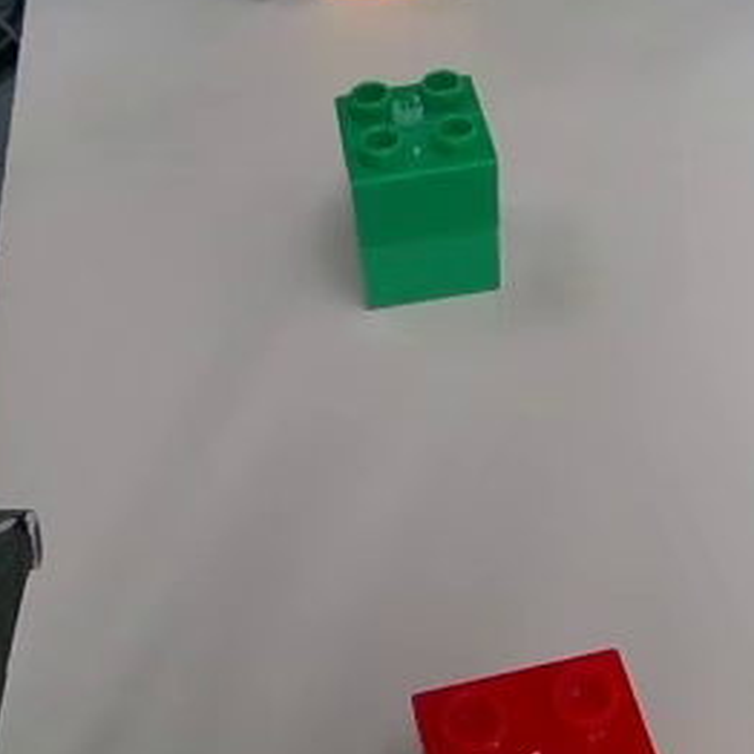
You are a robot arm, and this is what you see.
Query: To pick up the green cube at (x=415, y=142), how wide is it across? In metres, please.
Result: Around 0.028 m, I'd say.
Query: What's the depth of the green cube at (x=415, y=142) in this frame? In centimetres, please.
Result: I'd estimate 23.1 cm.
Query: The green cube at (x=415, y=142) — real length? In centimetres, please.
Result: I'd say 4.4 cm.
